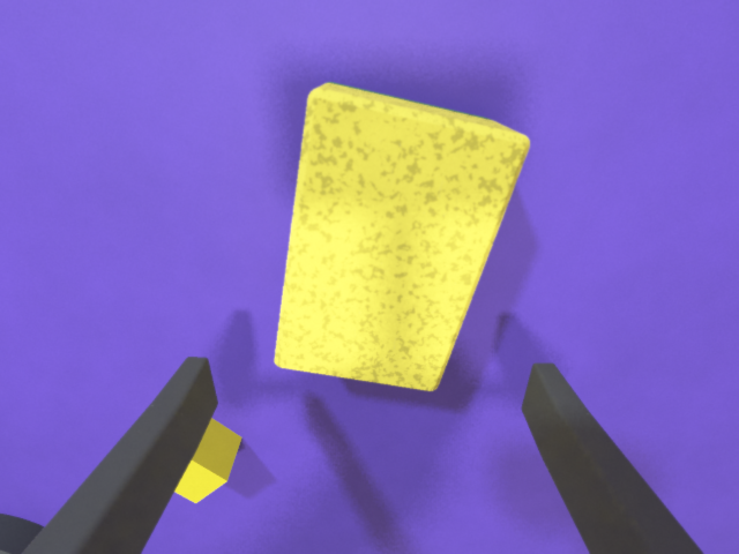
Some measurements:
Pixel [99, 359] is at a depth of 179 mm.
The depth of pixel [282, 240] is 153 mm.
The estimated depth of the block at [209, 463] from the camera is 180 mm.
